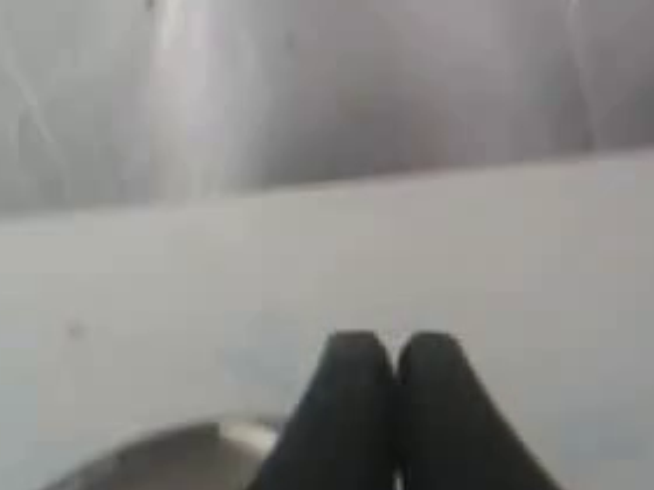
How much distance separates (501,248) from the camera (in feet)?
2.401

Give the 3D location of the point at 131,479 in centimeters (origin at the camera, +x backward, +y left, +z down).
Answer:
(-62.5, 10.1, 12.1)

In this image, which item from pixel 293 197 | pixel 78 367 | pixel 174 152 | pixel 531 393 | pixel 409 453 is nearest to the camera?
pixel 409 453

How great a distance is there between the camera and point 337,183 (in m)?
0.936

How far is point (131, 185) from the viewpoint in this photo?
99.7 cm

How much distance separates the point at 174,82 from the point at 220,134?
56mm

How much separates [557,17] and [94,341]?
0.395 meters

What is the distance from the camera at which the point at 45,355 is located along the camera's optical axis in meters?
0.759

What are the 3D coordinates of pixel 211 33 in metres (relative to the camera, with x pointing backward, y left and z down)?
(-0.885, 0.090, -0.164)

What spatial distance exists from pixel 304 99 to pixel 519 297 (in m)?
0.288

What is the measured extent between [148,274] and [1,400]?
133mm

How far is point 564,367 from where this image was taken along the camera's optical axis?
62.9 centimetres

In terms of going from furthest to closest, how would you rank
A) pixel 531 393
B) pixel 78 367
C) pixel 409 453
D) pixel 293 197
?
pixel 293 197, pixel 78 367, pixel 531 393, pixel 409 453

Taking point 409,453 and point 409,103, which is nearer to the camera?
point 409,453

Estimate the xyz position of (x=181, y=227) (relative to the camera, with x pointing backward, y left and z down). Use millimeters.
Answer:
(-854, 107, -13)

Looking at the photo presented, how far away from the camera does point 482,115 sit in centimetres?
87.8

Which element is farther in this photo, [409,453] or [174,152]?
[174,152]

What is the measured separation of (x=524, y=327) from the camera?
663 mm

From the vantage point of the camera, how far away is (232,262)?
2.617 feet

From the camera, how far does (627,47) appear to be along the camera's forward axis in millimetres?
830

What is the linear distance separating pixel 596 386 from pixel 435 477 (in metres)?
0.541

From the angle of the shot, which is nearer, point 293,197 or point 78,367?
point 78,367

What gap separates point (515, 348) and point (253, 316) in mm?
177
